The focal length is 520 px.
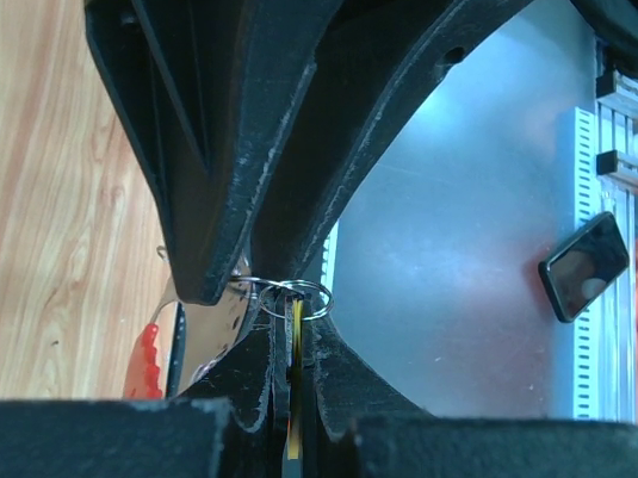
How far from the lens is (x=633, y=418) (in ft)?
2.147

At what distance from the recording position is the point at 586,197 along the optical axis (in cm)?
66.1

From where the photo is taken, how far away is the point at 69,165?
363 millimetres

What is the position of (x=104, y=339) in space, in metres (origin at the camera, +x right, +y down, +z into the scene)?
(-0.153, 0.071, 0.360)

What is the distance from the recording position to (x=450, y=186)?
0.545 m

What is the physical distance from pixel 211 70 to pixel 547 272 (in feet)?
1.831

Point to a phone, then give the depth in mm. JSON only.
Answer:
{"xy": [582, 266], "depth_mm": 623}

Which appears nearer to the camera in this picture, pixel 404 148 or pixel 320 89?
pixel 320 89

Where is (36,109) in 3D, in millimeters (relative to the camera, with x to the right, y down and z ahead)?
(-201, -92, 357)

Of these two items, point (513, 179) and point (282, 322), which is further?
point (513, 179)

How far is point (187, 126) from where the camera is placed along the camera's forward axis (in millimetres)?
116

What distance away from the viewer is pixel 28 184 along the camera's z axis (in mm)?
348

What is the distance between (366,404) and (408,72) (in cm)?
7.8

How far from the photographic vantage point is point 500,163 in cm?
58.8

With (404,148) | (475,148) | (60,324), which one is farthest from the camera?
(475,148)

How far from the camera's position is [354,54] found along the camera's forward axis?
12.5cm

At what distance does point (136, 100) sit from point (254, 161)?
0.141 feet
